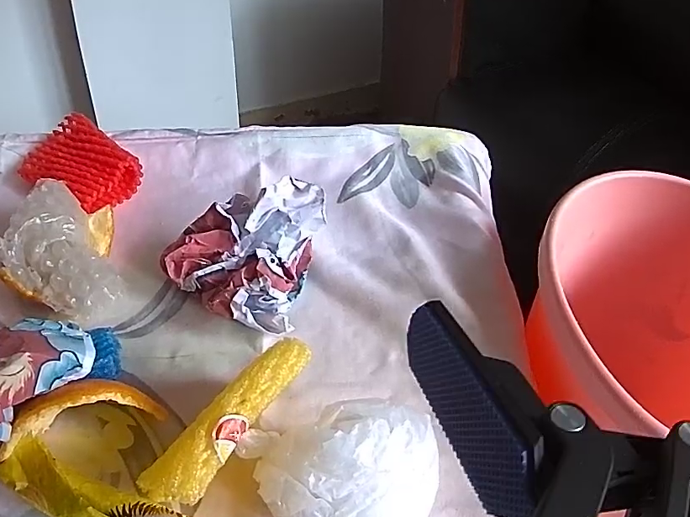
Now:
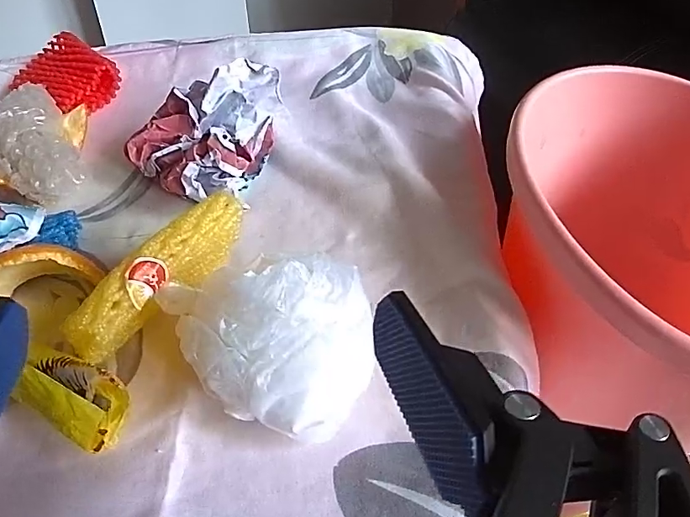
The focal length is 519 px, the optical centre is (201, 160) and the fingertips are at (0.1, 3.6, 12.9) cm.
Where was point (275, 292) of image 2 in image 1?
[363, 451]
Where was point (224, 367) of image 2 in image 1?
[309, 512]
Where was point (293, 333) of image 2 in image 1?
[376, 482]
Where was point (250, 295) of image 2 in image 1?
[340, 454]
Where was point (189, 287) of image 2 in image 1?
[263, 432]
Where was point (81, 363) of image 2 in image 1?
[161, 510]
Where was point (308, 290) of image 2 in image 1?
[390, 443]
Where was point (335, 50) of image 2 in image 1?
[360, 149]
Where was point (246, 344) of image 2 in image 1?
[333, 493]
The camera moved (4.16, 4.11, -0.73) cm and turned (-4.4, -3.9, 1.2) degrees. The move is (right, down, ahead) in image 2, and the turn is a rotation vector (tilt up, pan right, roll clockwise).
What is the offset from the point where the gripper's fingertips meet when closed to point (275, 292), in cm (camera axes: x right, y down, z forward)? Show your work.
Match in image 1: (363, 451)
Lens distortion: too large to triangulate
Estimated depth ~ 15.2 cm
Right of the camera = (x - centre x) * depth / focal length = (275 - 201) * 15.2 / 519 = 2.2 cm
Down from the camera = (y - centre y) * depth / focal length = (292 - 160) * 15.2 / 519 = 3.9 cm
Offset = (right, down, depth) - fingertips = (2.2, 3.9, 15.2) - (0.1, 3.6, 12.9) = (2.1, 0.3, 2.3) cm
Between the fingers? no
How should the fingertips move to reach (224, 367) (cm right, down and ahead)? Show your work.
Match in image 1: (309, 512)
Lens distortion: too large to triangulate
Estimated depth ~ 15.6 cm
Right of the camera ~ 0.8 cm
Down from the camera ~ 6.6 cm
Offset = (right, down, depth) - fingertips = (0.8, 6.6, 15.6) - (0.1, 3.6, 12.9) = (0.7, 3.0, 2.7) cm
Between the fingers? no
